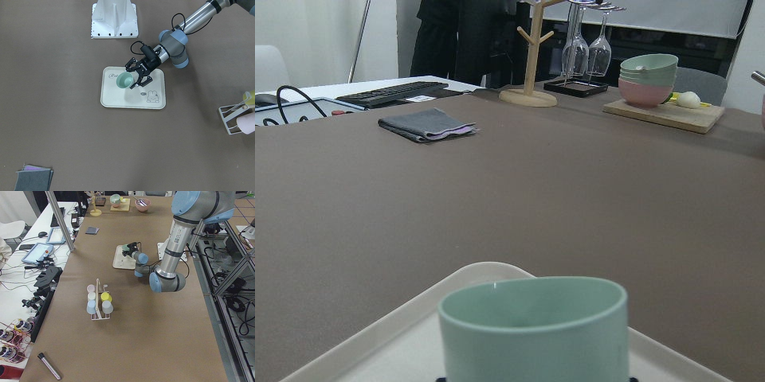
The cup at (533,330) lies at a distance from pixel (606,129) of about 0.653 m.
Pixel (742,359) lies at roughly 0.234 m from the camera.
Of the cup at (533,330) and pixel (260,129), the more remote from the camera is pixel (260,129).
From where the picture was taken, pixel (461,306) is about 0.183 m away.
